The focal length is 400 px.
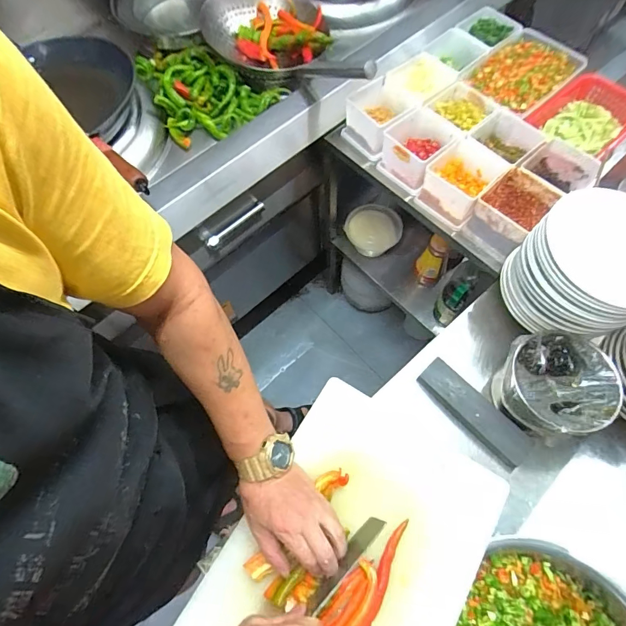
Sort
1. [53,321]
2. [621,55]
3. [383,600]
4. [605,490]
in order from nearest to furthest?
[53,321] → [383,600] → [605,490] → [621,55]

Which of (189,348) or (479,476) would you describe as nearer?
(189,348)

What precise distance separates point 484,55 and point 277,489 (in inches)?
37.10

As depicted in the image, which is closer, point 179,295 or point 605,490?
point 179,295

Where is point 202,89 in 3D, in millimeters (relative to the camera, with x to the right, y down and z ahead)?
(-241, -485, 861)

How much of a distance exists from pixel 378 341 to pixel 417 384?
34.77 inches

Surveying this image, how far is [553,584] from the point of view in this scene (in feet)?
1.714

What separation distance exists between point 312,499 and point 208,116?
32.42 inches

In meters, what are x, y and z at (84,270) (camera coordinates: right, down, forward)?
(-0.173, -0.032, 0.299)

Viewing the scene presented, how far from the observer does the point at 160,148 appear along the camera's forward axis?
2.965 feet

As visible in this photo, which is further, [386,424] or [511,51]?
[511,51]

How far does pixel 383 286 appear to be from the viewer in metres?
1.233

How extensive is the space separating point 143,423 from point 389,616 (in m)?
0.370

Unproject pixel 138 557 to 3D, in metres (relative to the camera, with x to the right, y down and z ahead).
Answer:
(-0.188, 0.263, 0.427)

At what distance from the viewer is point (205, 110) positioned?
2.900 feet

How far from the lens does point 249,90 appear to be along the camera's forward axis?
0.885m

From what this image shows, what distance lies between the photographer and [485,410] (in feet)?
2.142

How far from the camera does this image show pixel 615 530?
60.0cm

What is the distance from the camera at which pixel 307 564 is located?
0.451m

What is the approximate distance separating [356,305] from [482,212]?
0.867 meters

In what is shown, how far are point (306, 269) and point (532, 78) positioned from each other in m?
0.847

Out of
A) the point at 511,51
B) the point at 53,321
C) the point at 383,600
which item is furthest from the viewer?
the point at 511,51

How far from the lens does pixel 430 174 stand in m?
0.758
